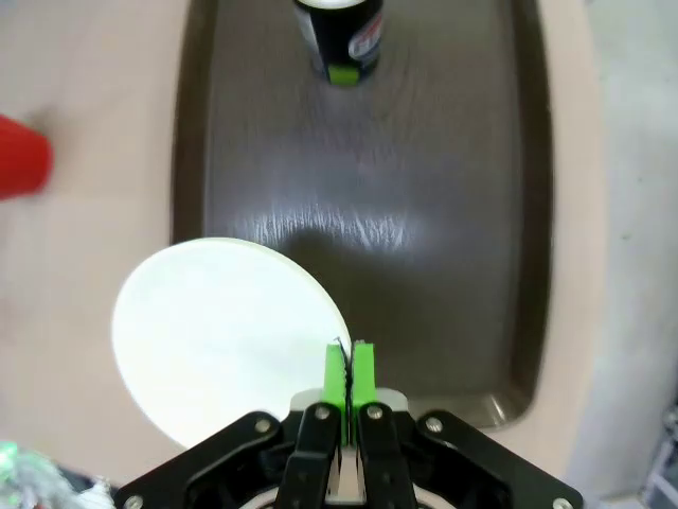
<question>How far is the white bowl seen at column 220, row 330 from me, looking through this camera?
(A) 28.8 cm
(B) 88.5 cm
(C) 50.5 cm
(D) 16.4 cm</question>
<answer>(D)</answer>
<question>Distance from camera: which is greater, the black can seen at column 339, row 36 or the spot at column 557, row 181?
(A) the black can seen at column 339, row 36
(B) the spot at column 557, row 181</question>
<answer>(B)</answer>
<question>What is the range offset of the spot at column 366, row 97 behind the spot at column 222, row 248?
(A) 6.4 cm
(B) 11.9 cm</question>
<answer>(B)</answer>
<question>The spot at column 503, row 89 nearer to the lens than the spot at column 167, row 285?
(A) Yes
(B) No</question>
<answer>(B)</answer>
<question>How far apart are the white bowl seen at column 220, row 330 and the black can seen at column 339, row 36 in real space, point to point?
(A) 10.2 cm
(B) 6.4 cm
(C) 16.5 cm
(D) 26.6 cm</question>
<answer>(C)</answer>
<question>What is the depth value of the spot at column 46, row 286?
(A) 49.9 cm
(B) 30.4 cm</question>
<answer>(B)</answer>
